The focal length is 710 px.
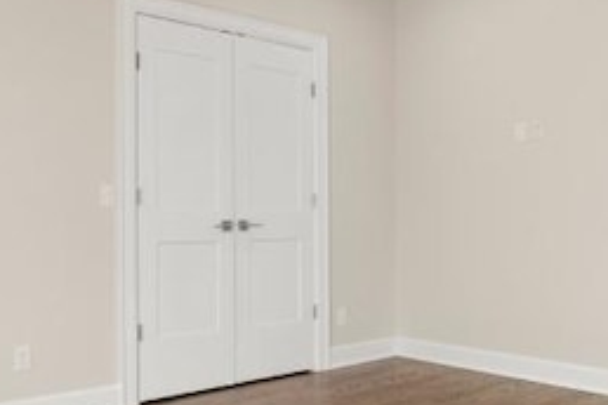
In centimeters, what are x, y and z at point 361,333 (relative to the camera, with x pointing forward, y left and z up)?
(503, -43, -94)

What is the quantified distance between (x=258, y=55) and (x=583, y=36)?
1969 millimetres

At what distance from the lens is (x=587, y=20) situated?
4016 mm

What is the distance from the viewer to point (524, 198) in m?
4.35

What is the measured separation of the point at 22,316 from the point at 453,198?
8.98ft

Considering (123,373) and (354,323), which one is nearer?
(123,373)

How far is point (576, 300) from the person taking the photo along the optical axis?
4.02 meters

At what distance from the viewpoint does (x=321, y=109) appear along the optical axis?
15.9ft

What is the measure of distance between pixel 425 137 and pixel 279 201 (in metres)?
1.18

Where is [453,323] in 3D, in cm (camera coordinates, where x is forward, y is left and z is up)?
(479, -105, -84)

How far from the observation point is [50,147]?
375 centimetres

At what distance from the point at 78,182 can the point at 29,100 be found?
458mm

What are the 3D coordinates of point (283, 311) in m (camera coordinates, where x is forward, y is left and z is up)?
(4.64, 0.11, -0.72)

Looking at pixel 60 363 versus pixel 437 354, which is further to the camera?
pixel 437 354

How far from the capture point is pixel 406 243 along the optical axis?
16.9 feet

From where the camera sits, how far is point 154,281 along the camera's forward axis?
4.08 metres

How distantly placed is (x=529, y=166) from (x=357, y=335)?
5.56ft

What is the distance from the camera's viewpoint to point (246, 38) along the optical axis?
4.51m

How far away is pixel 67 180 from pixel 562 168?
9.06 feet

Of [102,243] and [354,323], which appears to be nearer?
[102,243]

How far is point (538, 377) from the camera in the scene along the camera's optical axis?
418 centimetres
